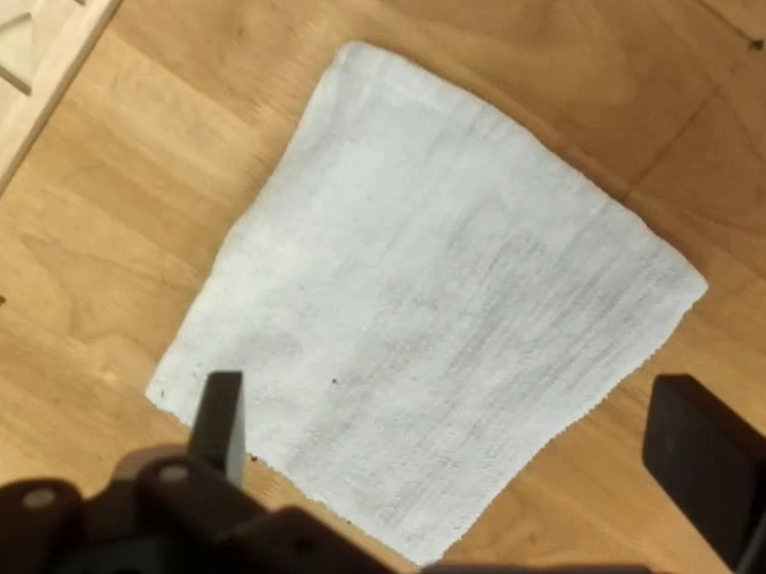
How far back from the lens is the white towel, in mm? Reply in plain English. About 379 mm.
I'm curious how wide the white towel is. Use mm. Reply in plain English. 204 mm
